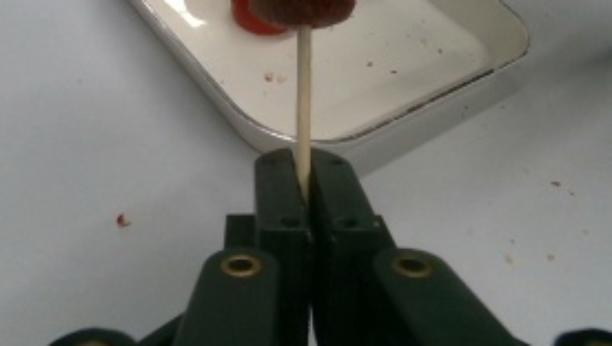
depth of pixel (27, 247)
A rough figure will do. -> The depth of pixel (27, 247) is 12 cm.
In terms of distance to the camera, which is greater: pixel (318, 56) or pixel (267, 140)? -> Looking at pixel (318, 56) and pixel (267, 140), the one further back is pixel (318, 56).
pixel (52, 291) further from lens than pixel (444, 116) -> No
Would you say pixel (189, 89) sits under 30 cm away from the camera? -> Yes
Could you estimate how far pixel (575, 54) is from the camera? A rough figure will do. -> Looking through the camera, pixel (575, 54) is about 25 cm away.
